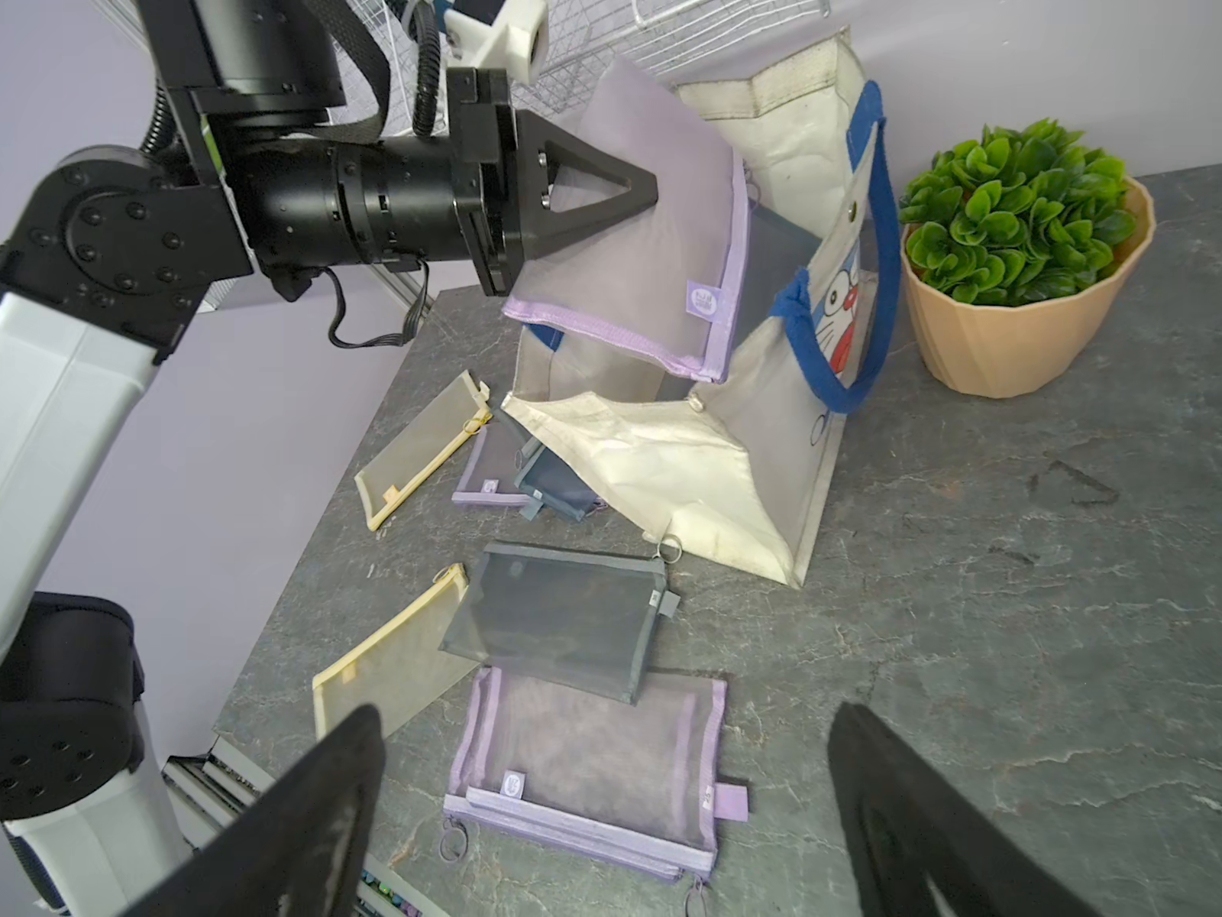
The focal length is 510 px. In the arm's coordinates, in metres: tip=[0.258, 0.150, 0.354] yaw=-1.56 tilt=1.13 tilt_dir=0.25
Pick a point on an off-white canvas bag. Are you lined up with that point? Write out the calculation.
Off-white canvas bag: pixel (668, 468)
Where the gripper would land if it went straight down: (832, 812)
Gap right in the picture ≈ -0.054 m
Gap up in the picture ≈ 0.193 m
Picture right, in the arm's axes = (cos(yaw), sin(yaw)) = (cos(-1.56), sin(-1.56)) = (0.011, -1.000)
Picture up, in the arm's axes = (-sin(yaw), cos(yaw)) = (1.000, 0.011)
Move = gap right × picture right + gap up × picture up = -0.054 × (0.011, -1.000) + 0.193 × (1.000, 0.011) = (0.192, 0.056) m
New position = tip + move = (0.258, 0.150) + (0.192, 0.056) = (0.450, 0.206) m
Distance to move = √(0.192² + 0.056²) = 0.200 m
Lined up (within 0.02 m)? 0.200 ≥ 0.02, so no
